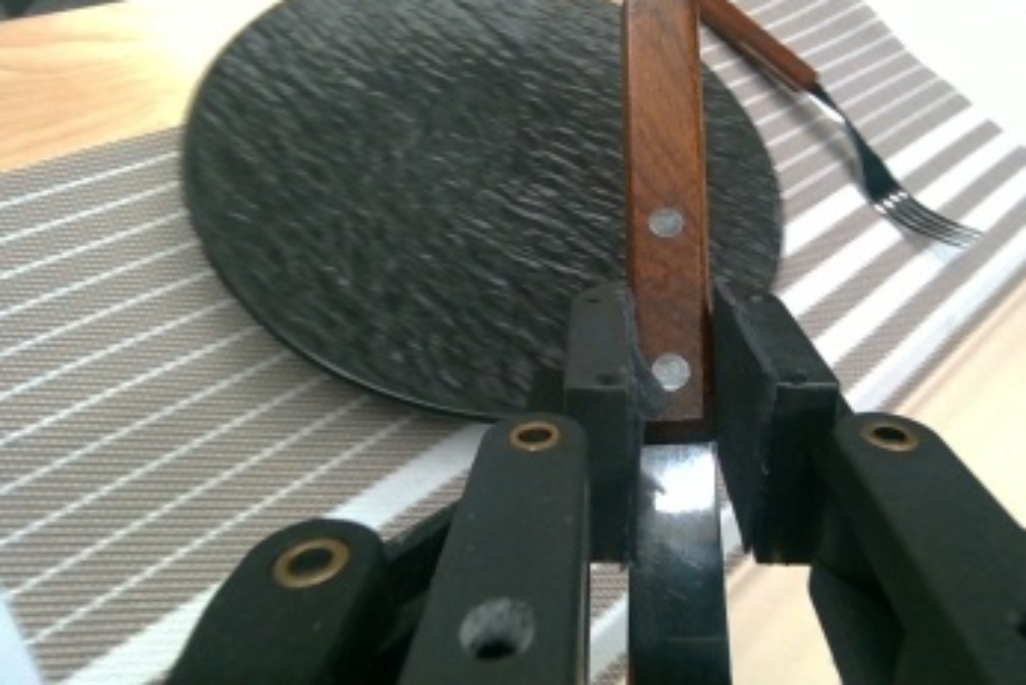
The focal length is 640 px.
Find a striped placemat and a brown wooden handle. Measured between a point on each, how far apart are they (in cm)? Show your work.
Striped placemat: pixel (170, 440), depth ≈ 17.5 cm
Brown wooden handle: pixel (668, 223), depth ≈ 10.0 cm
Offset across the image ≈ 13.7 cm
Depth offset = 17.5 - 10.0 = 7.5 cm
Straight-line distance = √(offset across the image² + depth offset²) = √(13.7² + 7.5²) = 15.6 cm
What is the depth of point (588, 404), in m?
0.076
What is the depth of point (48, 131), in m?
0.237
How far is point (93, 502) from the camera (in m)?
0.163
